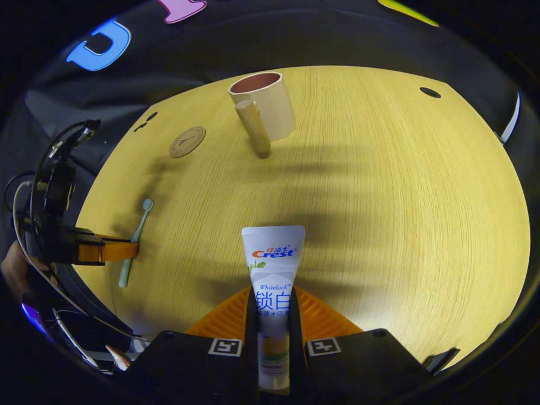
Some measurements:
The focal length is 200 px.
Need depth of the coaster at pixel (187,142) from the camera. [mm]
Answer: 355 millimetres
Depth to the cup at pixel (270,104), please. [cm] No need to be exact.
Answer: 22 centimetres
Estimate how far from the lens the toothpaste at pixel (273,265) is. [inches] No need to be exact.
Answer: 5 inches
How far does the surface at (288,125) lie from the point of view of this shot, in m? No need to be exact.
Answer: 0.26 metres
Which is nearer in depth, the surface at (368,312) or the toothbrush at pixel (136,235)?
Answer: The surface at (368,312)
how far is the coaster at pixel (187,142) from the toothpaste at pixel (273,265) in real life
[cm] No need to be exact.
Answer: 34 centimetres
